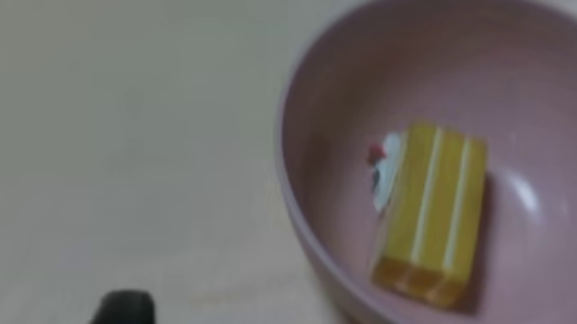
the block span	7cm
gripper opening for the block	4cm
the block depth	37cm
